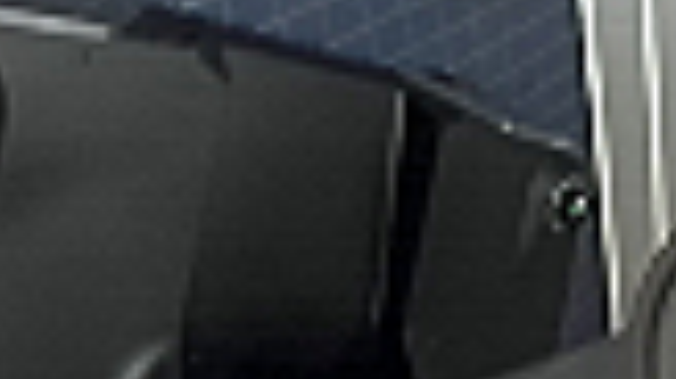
From the lens, the surface at (169, 350) is about 487 millimeters away.
Relative to the camera, the surface at (201, 12) sits at a depth of 744 millimeters.
Measured from the camera, the surface at (638, 144) is 974 millimeters away.
Taking depth into account, the surface at (638, 144) and the surface at (350, 292) are 562 millimeters apart.
